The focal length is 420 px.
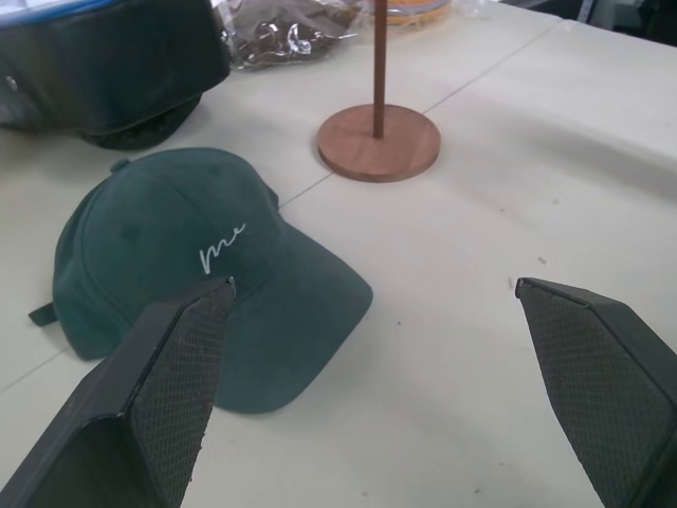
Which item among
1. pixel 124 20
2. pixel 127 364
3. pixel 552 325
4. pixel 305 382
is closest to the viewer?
pixel 127 364

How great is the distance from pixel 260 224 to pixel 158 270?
7.7cm

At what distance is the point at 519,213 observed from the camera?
1.271 feet

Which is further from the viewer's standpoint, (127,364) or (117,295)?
(117,295)

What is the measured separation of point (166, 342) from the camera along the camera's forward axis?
0.068m

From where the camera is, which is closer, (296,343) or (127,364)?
(127,364)

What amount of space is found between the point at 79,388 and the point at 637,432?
8.5cm

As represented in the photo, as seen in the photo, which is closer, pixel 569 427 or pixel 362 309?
pixel 569 427

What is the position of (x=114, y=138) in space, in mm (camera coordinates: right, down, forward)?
(-257, -135, 471)

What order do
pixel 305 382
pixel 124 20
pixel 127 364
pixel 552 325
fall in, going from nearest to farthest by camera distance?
pixel 127 364
pixel 552 325
pixel 305 382
pixel 124 20

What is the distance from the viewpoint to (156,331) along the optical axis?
0.071 meters

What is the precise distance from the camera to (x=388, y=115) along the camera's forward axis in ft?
1.611

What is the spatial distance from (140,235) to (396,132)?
0.989 ft

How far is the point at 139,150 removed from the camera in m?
0.491

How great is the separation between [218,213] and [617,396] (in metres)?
0.261

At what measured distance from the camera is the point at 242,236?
29.5 cm

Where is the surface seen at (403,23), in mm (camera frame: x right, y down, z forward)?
(106, -389, 690)

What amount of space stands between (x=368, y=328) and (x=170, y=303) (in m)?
0.245

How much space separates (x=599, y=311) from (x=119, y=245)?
0.910ft

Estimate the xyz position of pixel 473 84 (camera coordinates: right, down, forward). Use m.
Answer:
(0.178, -0.230, 0.552)

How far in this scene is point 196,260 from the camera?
27.9 centimetres

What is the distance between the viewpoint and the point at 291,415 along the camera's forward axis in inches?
10.66

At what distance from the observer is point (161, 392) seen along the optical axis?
0.065 meters
